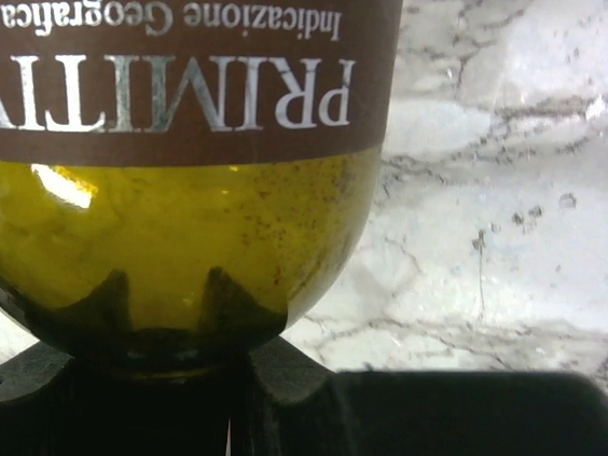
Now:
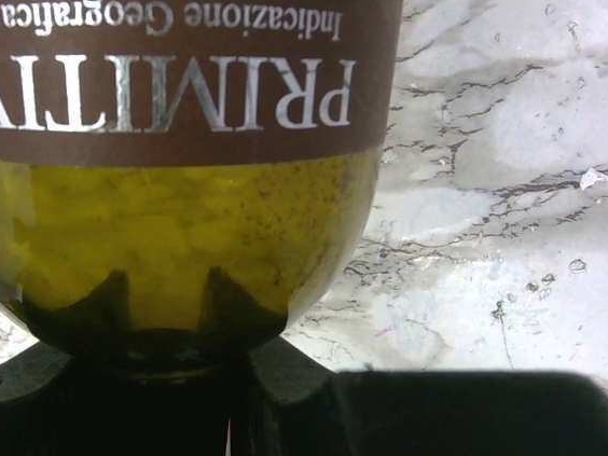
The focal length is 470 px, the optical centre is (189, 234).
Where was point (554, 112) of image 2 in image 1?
[573, 32]
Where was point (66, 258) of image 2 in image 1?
moved
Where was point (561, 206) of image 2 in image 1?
[561, 135]
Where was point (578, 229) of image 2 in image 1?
[575, 161]
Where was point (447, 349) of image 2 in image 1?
[421, 276]
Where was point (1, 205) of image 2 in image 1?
moved
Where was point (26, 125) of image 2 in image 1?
moved
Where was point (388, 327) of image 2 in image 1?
[365, 245]
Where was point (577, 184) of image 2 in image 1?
[582, 114]
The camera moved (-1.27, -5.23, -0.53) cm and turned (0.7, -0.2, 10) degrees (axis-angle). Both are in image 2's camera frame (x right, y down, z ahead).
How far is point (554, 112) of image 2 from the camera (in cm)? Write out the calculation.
Match in image 1: (573, 32)
Lens distortion: small
Corrected for the turn = (573, 32) rotated by (-0.7, 0.2, -10) degrees = (533, -25)
Disparity in y = -25 - 112 = -137 px
Pixels from centre = -25 - 234 = -259 px
Depth = (focal length * move down - pixels from centre * move ahead) / disparity = (470 * (-5.23) - (-259) * (-0.53)) / (-137) = (-2458.1 - 137.27) / (-137) = -2595.37 / (-137) = 18.9 cm
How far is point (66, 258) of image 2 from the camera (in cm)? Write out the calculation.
Match in image 1: it moved, so can't triangulate
Depth: about 7.1 cm
